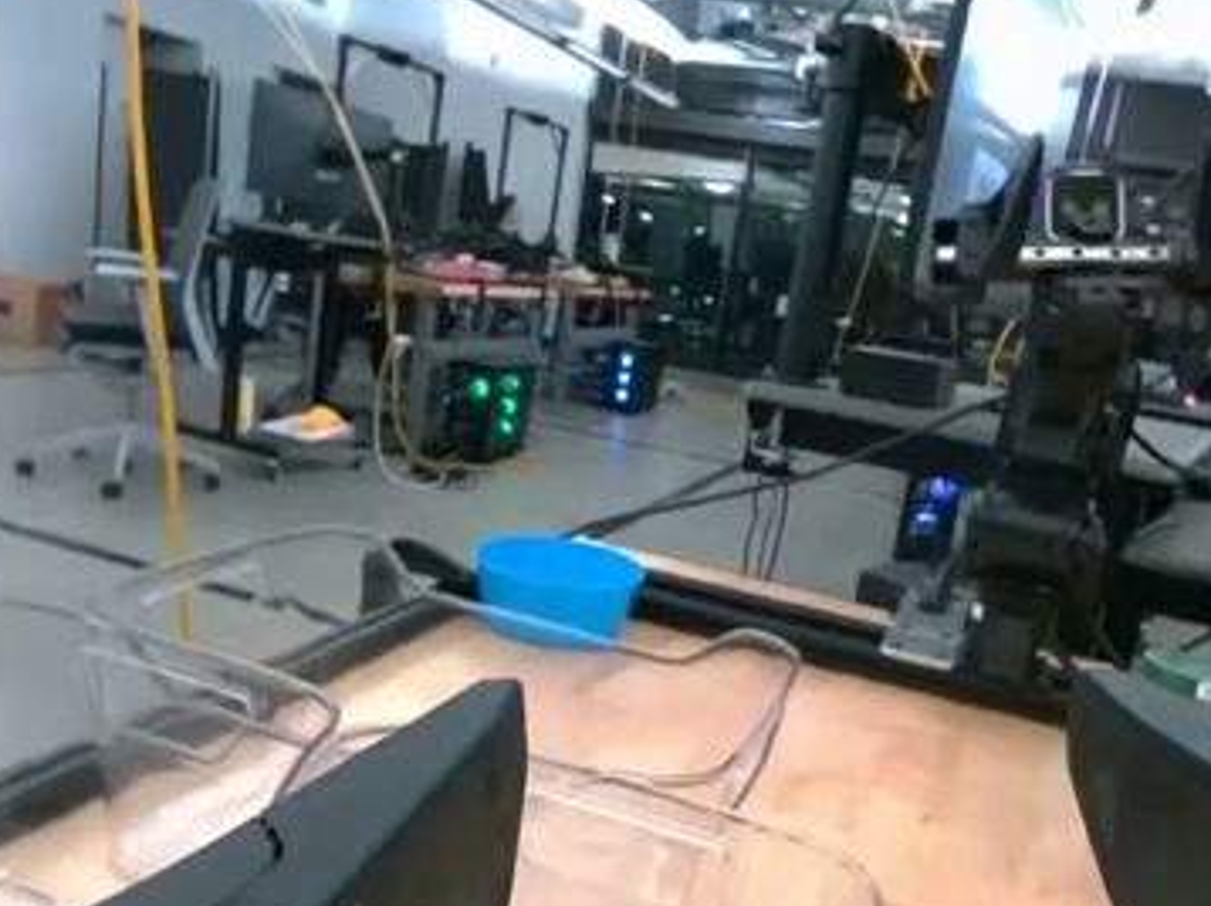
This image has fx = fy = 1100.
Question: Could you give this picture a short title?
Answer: Robot workbench in a lab

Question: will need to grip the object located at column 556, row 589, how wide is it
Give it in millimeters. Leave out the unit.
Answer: 104

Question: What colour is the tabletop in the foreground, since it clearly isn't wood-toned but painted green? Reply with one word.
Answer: Tan

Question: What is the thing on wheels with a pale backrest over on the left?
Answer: It's an office chair.

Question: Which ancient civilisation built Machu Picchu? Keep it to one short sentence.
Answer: The Inca built Machu Picchu.

